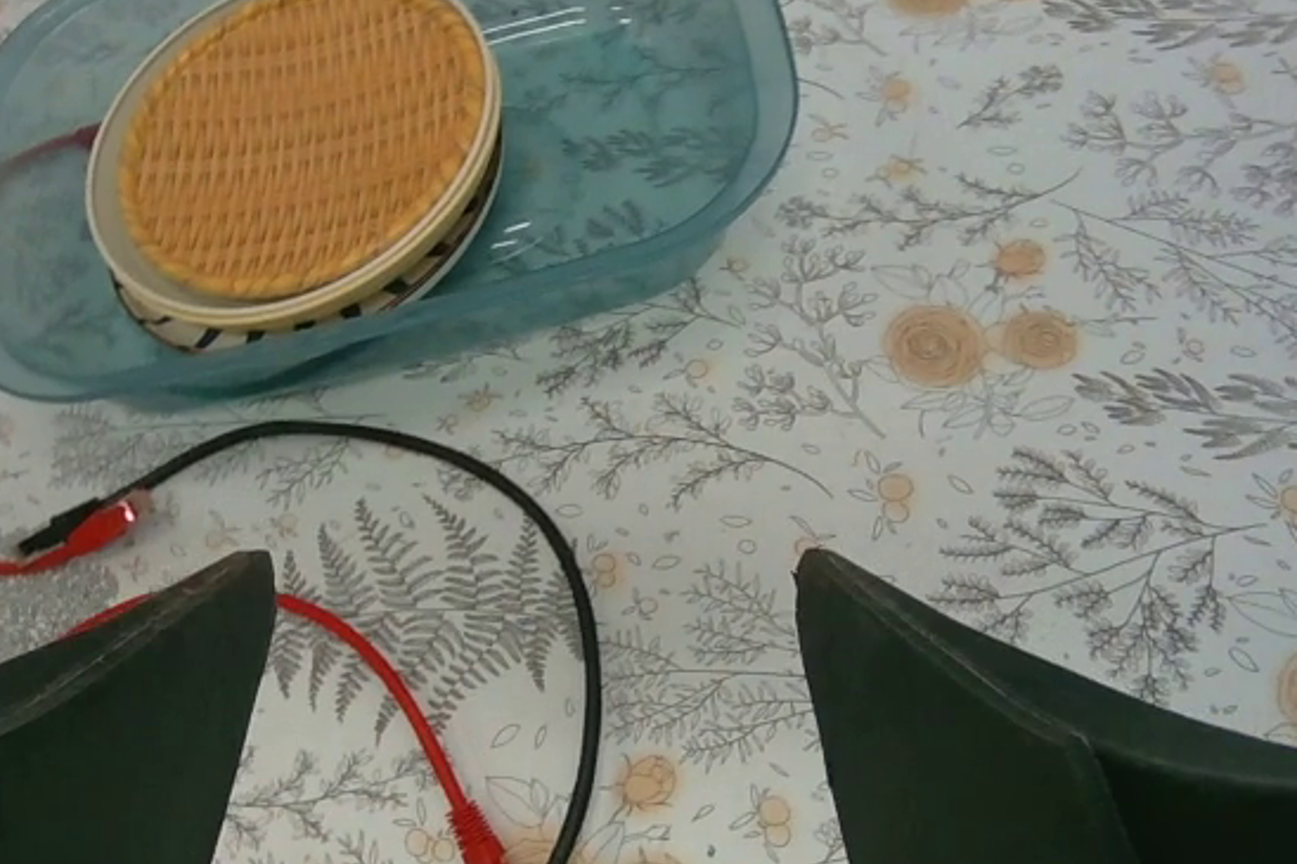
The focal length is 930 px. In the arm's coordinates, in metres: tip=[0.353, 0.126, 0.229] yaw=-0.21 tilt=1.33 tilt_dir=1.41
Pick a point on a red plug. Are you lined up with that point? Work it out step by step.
Red plug: at (484, 855)
Spot straight below the gripper: (651, 757)
Gap right in the picture ~ -0.059 m
Gap up in the picture ~ -0.034 m
Picture right, in the arm's axes = (cos(yaw), sin(yaw)) = (cos(-0.21), sin(-0.21)) = (0.978, -0.208)
Picture up, in the arm's axes = (-sin(yaw), cos(yaw)) = (0.208, 0.978)
Move = gap right * picture right + gap up * picture up = -0.059 * (0.978, -0.208) + (-0.034) * (0.208, 0.978) = (-0.065, -0.021) m
Goal = tip + move = (0.353, 0.126) + (-0.065, -0.021) = (0.288, 0.105) m
Distance to move = sqrt((-0.065)**2 + (-0.021)**2) = 0.068 m
Lined up (within 0.02 m)? 0.068 >= 0.02, so no
